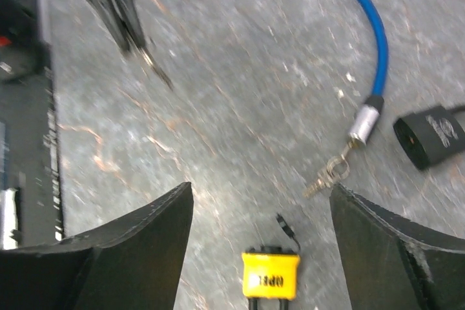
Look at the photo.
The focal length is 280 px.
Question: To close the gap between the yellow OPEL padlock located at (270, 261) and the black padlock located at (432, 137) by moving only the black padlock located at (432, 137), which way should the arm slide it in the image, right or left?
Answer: Left

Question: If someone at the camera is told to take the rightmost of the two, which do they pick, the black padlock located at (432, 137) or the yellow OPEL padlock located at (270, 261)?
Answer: The black padlock

